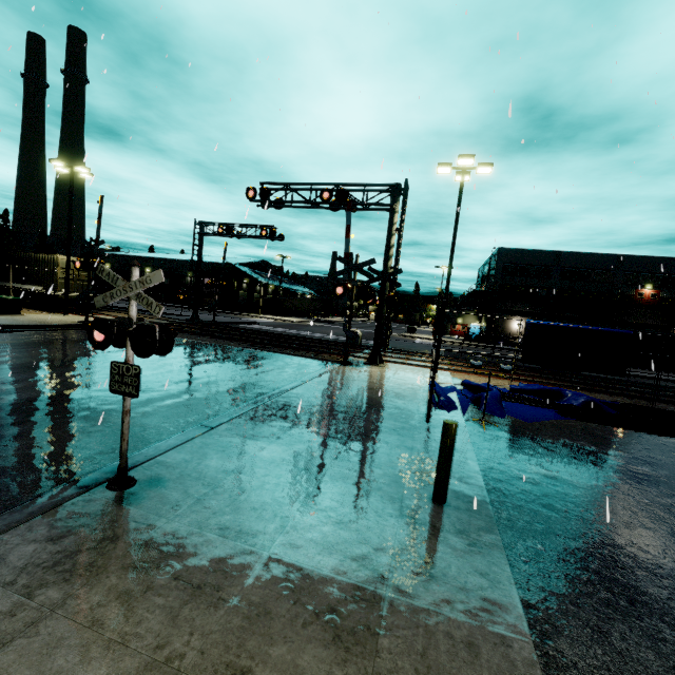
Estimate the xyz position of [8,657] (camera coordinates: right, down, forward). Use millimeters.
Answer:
(-2247, 2190, 2309)

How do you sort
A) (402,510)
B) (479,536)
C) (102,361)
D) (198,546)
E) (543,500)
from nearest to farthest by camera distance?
1. (198,546)
2. (479,536)
3. (402,510)
4. (543,500)
5. (102,361)

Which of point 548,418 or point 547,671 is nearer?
point 547,671

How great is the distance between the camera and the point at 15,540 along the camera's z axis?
3.32m

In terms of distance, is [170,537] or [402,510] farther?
[402,510]

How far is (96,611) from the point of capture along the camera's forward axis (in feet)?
8.87

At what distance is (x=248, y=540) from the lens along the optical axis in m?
3.68

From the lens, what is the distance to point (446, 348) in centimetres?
3192

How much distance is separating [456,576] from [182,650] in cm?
259

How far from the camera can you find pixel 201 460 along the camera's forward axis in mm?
5328

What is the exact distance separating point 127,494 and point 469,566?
4.16 m

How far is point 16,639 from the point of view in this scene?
7.96ft

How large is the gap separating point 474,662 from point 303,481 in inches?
114

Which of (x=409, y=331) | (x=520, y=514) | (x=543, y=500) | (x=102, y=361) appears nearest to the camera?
(x=520, y=514)

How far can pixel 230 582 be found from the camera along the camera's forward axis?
312 cm

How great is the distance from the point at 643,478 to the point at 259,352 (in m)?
15.7

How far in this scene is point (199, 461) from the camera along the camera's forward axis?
5.29 meters

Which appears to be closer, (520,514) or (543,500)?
(520,514)

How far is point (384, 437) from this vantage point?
7.23 metres

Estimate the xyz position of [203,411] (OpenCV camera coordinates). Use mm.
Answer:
(-3293, 1821, 8266)

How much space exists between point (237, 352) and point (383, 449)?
1264cm

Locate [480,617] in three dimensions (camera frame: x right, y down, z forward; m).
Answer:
(1.29, 2.53, 3.05)

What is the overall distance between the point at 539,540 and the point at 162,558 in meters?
4.60
